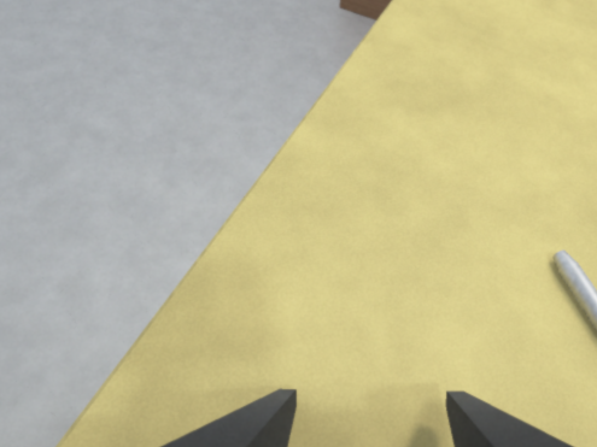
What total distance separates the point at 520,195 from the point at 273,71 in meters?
1.40

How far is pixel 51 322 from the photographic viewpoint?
95.3 centimetres

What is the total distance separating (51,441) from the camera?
0.82m

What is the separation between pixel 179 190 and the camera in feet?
3.86

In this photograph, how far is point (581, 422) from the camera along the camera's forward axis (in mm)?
135

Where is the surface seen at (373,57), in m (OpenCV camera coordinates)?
(0.040, -0.088, 0.252)

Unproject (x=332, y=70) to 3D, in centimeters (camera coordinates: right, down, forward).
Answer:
(11.3, -49.0, 153.5)

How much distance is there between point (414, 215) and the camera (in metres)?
0.18

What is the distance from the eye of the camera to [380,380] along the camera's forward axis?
0.464ft

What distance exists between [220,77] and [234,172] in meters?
0.40

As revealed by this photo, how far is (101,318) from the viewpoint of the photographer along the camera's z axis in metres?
0.96

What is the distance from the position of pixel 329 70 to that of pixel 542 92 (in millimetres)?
1355

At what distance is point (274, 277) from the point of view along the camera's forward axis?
0.16 meters

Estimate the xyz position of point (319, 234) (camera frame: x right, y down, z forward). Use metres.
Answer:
(0.008, 0.004, 0.176)

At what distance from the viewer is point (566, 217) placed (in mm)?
188
